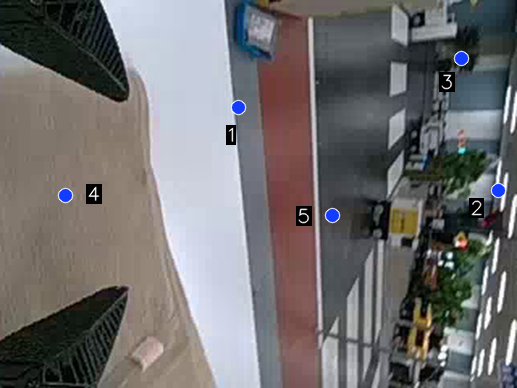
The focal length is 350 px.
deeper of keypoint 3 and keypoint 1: Keypoint 3
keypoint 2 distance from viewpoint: 11.23 m
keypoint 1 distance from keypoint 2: 12.25 m
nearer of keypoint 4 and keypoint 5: Keypoint 4
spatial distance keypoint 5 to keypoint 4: 3.48 m
